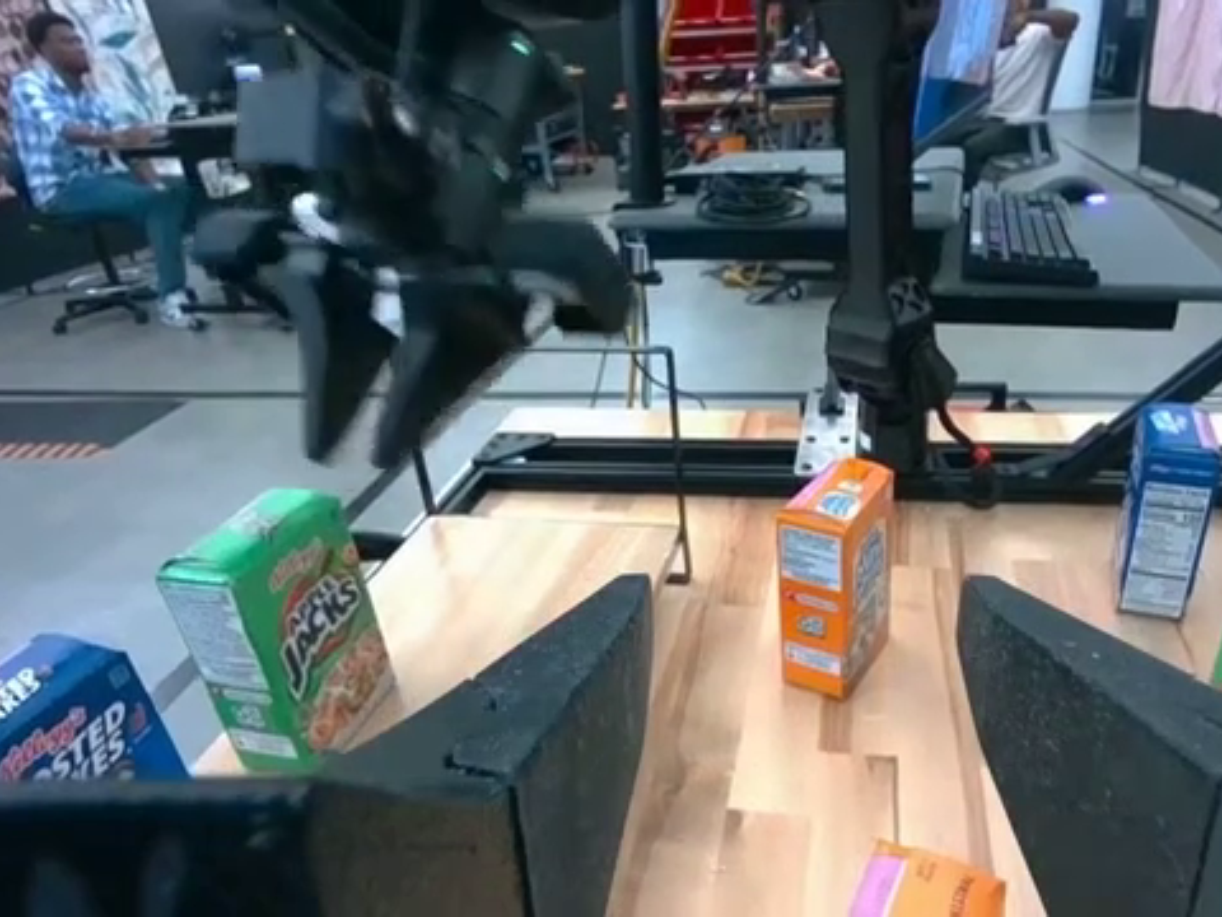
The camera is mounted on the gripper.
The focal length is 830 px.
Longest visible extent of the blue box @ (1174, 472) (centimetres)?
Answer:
13.6
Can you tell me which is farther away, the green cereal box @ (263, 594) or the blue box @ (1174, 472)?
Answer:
blue box
